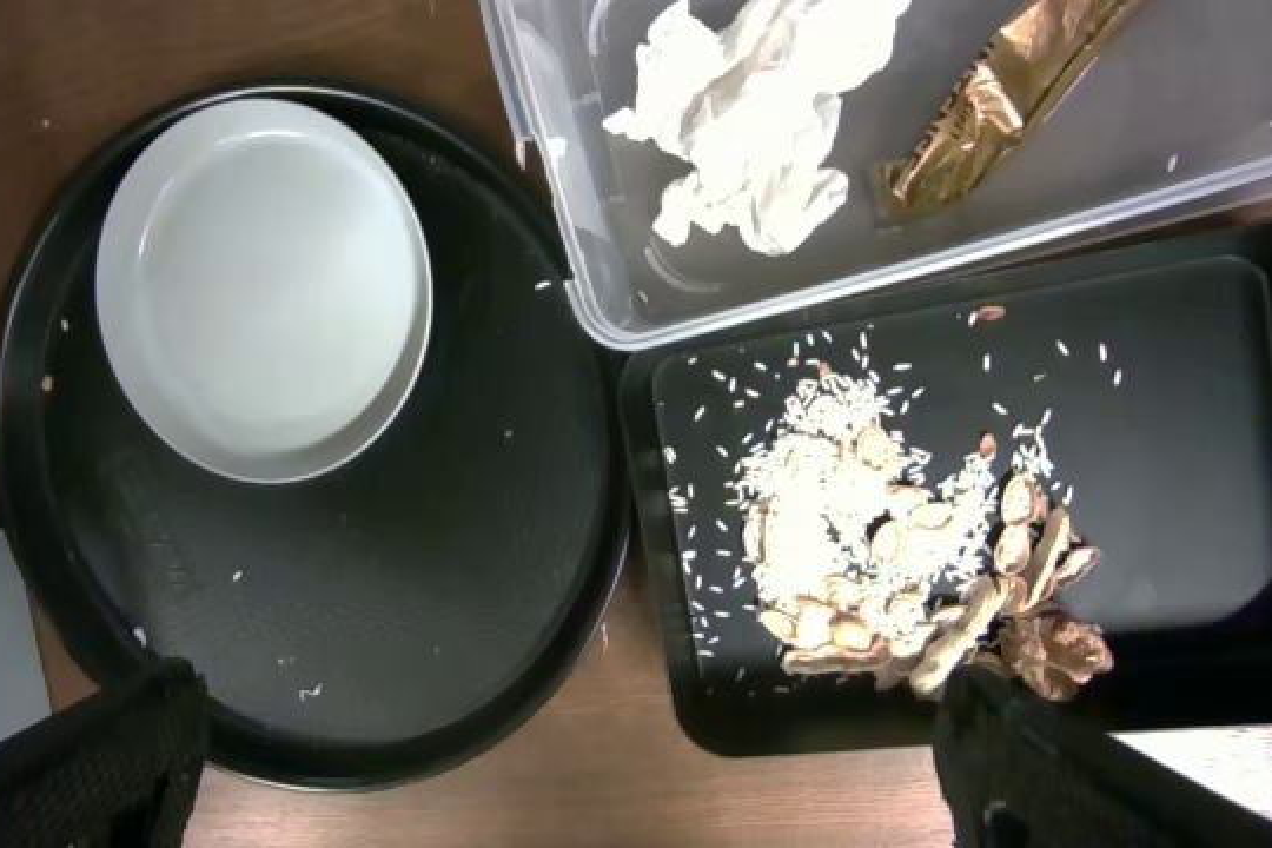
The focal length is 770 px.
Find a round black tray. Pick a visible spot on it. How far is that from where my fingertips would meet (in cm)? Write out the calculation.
Where the fingertips would meet: at (564, 702), depth ≈ 9.5 cm
Round black tray: at (427, 564), depth ≈ 39.6 cm
Ahead = object depth - fingertip depth = 39.6 - 9.5 = 30.1 cm
Right of the fingertips ≈ -7.1 cm
Down from the fingertips ≈ 3.9 cm
Total distance = √(ahead² + right² + down²) = √(30.1² + (-7.1)² + 3.9²) = 31.2 cm
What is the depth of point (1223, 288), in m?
0.307
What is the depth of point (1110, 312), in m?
0.317
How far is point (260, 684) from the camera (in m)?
0.426
